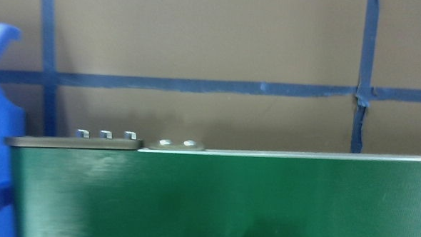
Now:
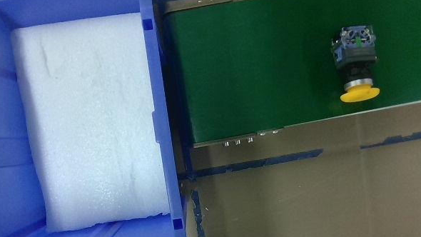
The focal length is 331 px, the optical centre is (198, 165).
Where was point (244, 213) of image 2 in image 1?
out of view
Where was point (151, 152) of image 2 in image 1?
out of view
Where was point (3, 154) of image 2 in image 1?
out of view
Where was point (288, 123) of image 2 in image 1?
out of view
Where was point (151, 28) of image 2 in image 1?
out of view
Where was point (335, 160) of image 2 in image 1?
out of view
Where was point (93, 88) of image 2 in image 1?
out of view
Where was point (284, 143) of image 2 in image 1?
out of view
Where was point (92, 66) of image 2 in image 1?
out of view
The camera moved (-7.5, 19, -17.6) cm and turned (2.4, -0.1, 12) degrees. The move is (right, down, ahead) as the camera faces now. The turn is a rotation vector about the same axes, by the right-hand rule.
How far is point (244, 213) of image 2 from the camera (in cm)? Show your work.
In image 1: out of view, so can't triangulate
Estimated depth ≈ 45.9 cm
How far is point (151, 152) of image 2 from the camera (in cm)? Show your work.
In image 1: out of view, so can't triangulate
Estimated depth ≈ 41.7 cm
